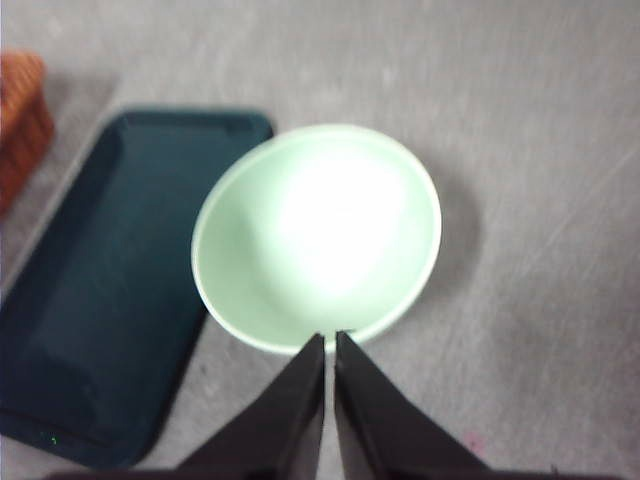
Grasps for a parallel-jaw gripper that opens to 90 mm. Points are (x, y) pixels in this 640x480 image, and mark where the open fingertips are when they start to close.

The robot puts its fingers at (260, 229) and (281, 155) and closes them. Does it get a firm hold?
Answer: No

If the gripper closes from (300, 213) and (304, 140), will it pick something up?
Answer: Yes

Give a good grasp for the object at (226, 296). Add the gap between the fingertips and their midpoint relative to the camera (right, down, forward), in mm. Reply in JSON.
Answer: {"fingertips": [[385, 240], [465, 223]], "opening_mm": 45, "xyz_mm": [54, -4, 254]}

